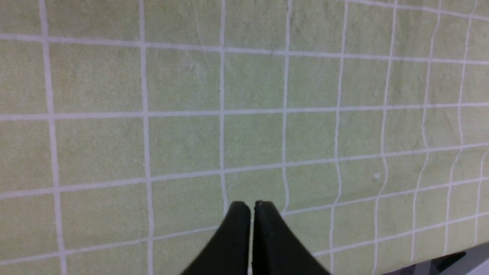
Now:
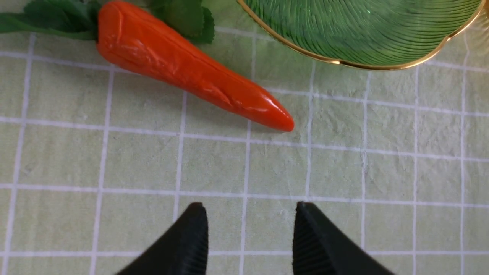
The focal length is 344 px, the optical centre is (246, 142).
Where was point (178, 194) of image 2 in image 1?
[46, 41]
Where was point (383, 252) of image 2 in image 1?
[307, 109]
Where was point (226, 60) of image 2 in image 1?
out of view
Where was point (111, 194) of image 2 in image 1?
out of view
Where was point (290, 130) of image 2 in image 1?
out of view
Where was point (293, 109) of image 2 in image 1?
out of view
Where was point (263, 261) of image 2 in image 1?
[172, 123]
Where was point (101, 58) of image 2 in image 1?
out of view
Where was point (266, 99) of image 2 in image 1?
out of view
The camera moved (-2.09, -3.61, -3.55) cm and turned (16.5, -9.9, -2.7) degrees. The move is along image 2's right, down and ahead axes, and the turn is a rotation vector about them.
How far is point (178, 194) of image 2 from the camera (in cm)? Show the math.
Match in image 1: (46, 41)
Lens distortion: small
With the camera's turn undone = (46, 41) rotated by (-16.5, 9.9, 2.7) degrees = (128, 140)
Parallax in y = 140 - 194 = -54 px
Pixels from centre = 140 - 142 = -2 px
Depth = (focal length · move down - pixels from centre · move ahead) / parallax = (344 · (-3.61) - (-2) · (-3.55)) / (-54) = (-1241.84 - 7.1) / (-54) = -1248.94 / (-54) = 23.1 cm
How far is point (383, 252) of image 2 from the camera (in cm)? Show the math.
Match in image 1: (307, 109)
Lens distortion: small
With the camera's turn undone = (307, 109) rotated by (-16.5, 9.9, 2.7) degrees = (372, 215)
Parallax in y = 215 - 252 = -37 px
Pixels from centre = 215 - 142 = 73 px
Depth = (focal length · move down - pixels from centre · move ahead) / parallax = (344 · (-3.61) - 73 · (-3.55)) / (-37) = (-1241.84 - (-259.15)) / (-37) = -982.69 / (-37) = 26.6 cm
